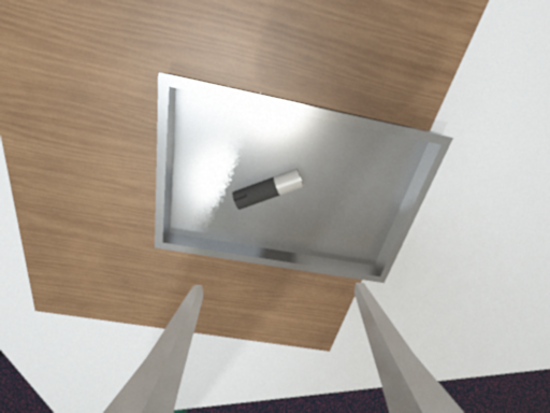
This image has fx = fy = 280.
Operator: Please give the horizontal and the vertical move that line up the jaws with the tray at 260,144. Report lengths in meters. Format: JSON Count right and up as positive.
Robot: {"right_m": -0.012, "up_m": 0.034}
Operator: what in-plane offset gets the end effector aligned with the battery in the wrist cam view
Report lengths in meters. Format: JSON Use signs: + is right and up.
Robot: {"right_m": -0.006, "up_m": 0.006}
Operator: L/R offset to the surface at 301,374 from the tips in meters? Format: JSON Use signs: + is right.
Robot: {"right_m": 0.028}
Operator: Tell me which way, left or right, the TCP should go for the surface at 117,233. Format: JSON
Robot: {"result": "left"}
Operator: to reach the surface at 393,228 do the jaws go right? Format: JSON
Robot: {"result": true}
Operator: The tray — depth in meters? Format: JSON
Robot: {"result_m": 0.193}
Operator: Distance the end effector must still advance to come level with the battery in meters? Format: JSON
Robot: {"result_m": 0.092}
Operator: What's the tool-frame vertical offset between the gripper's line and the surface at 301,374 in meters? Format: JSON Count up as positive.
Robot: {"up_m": -0.223}
